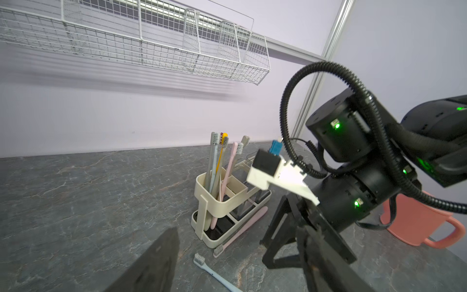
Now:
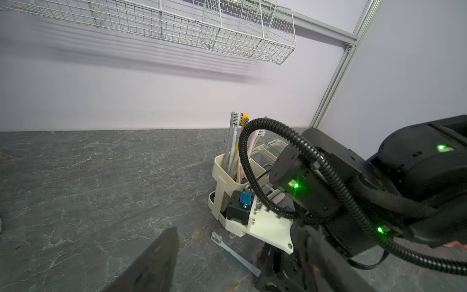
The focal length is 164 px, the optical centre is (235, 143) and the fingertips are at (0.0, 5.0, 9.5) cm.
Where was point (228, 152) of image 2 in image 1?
[209, 171]
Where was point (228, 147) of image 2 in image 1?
[209, 166]
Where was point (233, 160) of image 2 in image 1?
[215, 178]
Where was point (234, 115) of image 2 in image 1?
[214, 135]
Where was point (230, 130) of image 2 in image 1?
[211, 149]
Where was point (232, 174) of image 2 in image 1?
[214, 192]
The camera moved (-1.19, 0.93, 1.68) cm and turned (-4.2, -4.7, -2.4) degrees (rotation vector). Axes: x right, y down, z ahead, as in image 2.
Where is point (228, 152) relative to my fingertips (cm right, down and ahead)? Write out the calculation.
In image 1: (209, 171)
Lens distortion: small
Without the rotation = (209, 171) rotated by (4.2, 4.7, 2.4) degrees = (222, 158)
Shift in x = 222 - 228 = -6 px, too small to triangulate
Depth: about 31.6 cm
Right of the camera = (x - centre x) * depth / focal length = (228 - 235) * 31.6 / 164 = -1.3 cm
Down from the camera = (y - centre y) * depth / focal length = (152 - 143) * 31.6 / 164 = 1.7 cm
Offset = (right, down, depth) - fingertips = (-1.3, 1.7, 31.6) - (0.0, 5.0, 9.5) = (-1.3, -3.3, 22.1) cm
Is that point where the fingertips would close? no
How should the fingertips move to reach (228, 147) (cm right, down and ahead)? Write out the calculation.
In image 1: (209, 166)
Lens distortion: small
Without the rotation = (209, 166) rotated by (4.2, 4.7, 2.4) degrees = (222, 153)
Shift in x = 222 - 228 = -6 px, too small to triangulate
Depth: about 31.5 cm
Right of the camera: about -1.4 cm
Down from the camera: about 0.6 cm
Offset = (right, down, depth) - fingertips = (-1.4, 0.6, 31.5) - (0.0, 5.0, 9.5) = (-1.4, -4.4, 22.0) cm
Is that point where the fingertips would close? no
